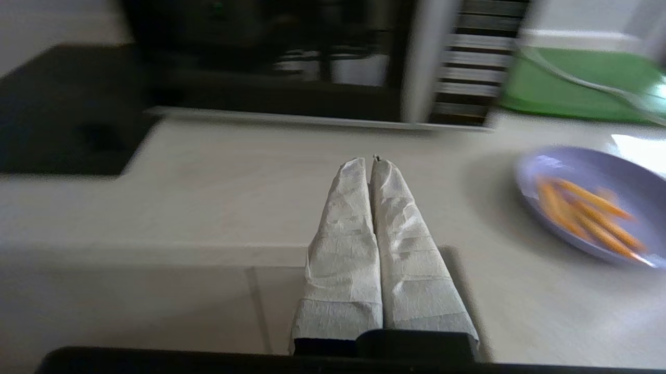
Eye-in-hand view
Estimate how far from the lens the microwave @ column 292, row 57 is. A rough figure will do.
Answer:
Around 0.42 m.
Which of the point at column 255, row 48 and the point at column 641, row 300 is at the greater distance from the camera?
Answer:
The point at column 255, row 48.
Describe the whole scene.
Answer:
A gripper with pale, wrapped fingers points toward a light-coloured counter. At the back is a dark, glossy appliance that looks like a microwave or oven, with a flat green object to its right. Some orange, stick-shaped items sit in a purple dish on the right.
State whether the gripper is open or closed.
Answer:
The gripper is closed, with its two fingers pressed together.
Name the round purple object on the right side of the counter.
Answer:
It is a plate or shallow bowl.
